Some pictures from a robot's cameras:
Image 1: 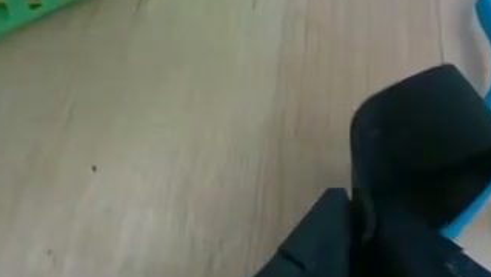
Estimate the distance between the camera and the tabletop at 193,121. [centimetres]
11.9

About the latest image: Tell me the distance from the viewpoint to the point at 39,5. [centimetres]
11.4

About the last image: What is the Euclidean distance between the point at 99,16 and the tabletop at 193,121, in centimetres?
3.6

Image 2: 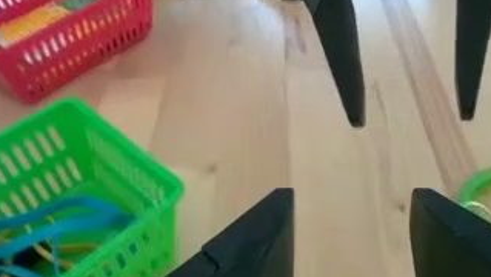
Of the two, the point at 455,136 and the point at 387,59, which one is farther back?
point at 387,59

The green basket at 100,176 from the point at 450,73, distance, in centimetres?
27.0

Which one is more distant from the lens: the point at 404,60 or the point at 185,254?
point at 404,60

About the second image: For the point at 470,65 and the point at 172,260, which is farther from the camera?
point at 172,260

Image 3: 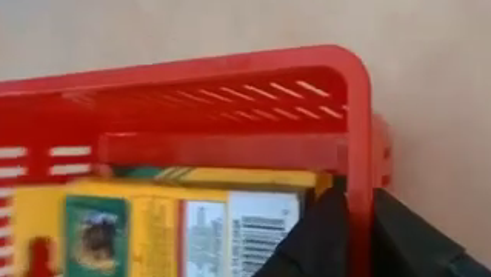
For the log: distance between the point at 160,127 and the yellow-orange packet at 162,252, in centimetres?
4.8

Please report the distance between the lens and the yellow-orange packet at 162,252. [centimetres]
14.9

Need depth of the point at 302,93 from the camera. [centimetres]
12.0

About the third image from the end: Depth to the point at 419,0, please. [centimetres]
14.5

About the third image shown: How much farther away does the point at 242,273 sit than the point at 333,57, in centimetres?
3.7

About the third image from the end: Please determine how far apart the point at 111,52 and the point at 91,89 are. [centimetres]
1.1

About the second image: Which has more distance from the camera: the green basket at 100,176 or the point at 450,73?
point at 450,73

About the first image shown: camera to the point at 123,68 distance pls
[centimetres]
12.1

